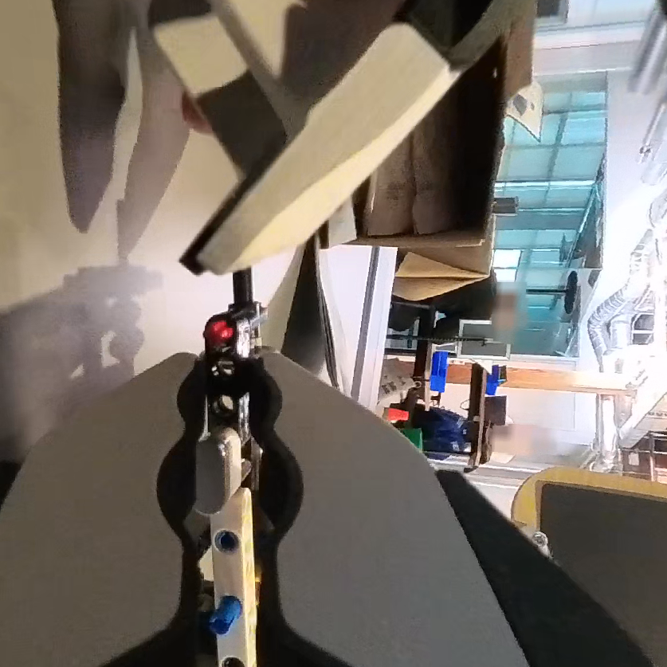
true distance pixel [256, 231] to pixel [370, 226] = 342 millimeters
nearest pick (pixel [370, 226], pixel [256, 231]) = pixel [256, 231]
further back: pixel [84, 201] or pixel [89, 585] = pixel [84, 201]
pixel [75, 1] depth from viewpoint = 129 millimeters
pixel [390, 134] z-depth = 127 millimeters
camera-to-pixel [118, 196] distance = 148 millimeters
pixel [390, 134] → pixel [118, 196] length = 64 millimeters
